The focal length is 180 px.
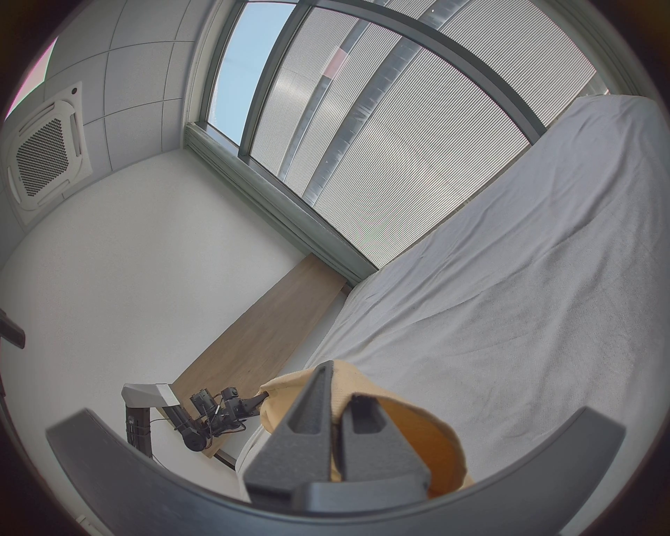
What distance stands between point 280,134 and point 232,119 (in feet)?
2.317

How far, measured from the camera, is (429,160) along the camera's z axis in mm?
859

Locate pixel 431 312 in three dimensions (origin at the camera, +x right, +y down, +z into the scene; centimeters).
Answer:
(27.1, 12.4, 46.3)

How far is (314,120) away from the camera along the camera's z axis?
102.3cm

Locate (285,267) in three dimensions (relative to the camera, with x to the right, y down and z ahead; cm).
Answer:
(-39.1, -0.5, 141.3)

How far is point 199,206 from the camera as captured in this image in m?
1.281

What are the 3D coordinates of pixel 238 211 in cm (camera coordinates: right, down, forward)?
(-85.9, -50.6, 146.2)

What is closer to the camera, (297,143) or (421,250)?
(421,250)

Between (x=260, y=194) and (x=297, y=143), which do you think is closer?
(x=297, y=143)

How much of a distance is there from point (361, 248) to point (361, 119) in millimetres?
897

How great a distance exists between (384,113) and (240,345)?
1.564 metres

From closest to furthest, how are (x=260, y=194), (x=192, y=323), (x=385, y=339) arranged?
(x=385, y=339)
(x=192, y=323)
(x=260, y=194)

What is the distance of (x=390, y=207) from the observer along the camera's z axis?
112.2cm

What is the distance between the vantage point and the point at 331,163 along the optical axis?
1151 mm

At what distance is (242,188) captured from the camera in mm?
1408

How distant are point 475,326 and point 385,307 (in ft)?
1.475

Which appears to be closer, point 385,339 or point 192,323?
point 385,339

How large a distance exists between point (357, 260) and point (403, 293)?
692 mm

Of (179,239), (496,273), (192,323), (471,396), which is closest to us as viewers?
(471,396)

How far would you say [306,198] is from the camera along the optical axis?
1413mm

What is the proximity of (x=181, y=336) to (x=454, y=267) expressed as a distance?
1.348 metres

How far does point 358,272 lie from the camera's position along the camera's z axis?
4.609 ft

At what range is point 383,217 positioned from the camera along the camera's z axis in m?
1.183
